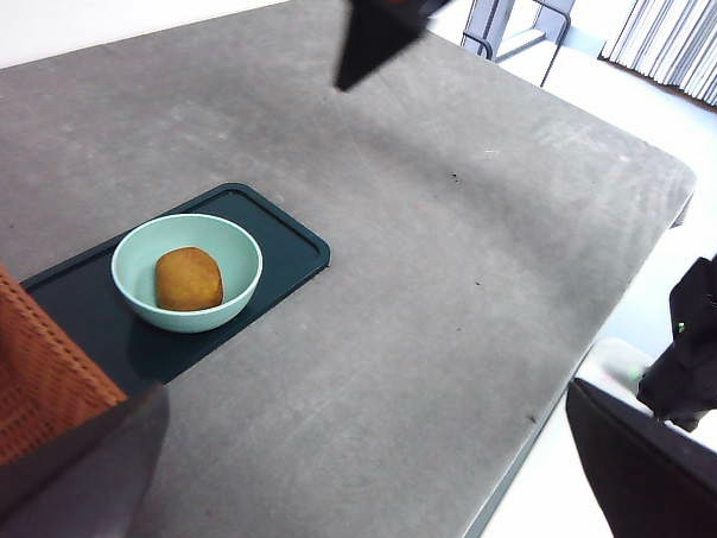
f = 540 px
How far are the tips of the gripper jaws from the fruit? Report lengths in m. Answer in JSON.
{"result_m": 0.374}
